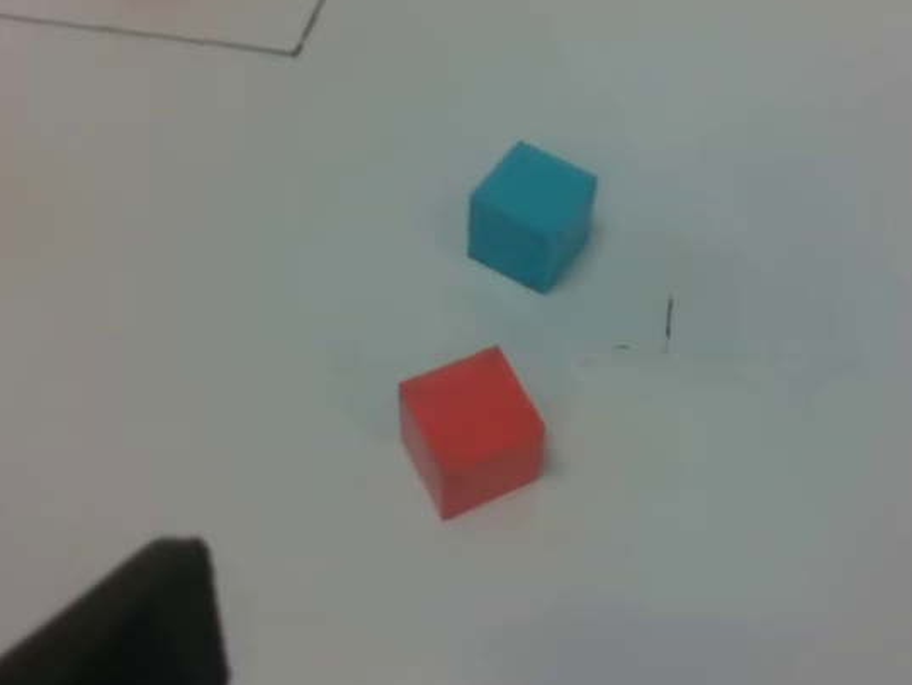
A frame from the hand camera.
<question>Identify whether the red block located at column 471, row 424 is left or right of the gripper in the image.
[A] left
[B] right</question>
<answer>A</answer>
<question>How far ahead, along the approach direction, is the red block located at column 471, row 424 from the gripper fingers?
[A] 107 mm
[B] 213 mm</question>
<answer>B</answer>
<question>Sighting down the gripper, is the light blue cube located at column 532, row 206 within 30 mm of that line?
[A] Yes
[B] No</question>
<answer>B</answer>
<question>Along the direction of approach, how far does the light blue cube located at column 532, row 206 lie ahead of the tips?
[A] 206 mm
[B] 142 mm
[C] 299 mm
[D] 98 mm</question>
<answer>C</answer>
